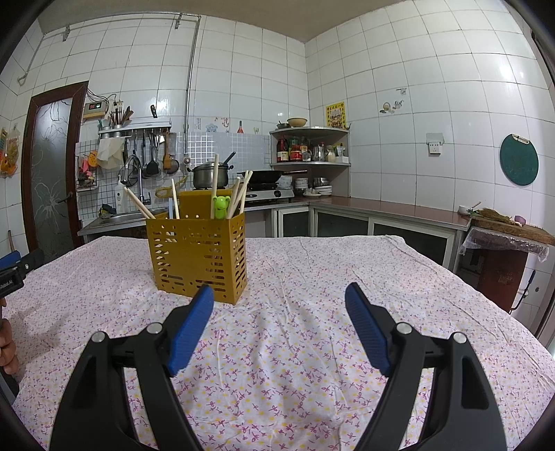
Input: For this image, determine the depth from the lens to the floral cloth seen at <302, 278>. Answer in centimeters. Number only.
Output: 38.0
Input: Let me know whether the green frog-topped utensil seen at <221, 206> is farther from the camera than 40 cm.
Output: no
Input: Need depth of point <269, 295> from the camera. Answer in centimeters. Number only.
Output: 32.6
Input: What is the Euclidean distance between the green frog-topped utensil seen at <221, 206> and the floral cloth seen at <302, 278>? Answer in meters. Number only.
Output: 0.198
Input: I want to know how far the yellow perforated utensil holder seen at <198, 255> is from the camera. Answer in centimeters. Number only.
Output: 29.6
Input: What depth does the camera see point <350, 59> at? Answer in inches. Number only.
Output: 59.9
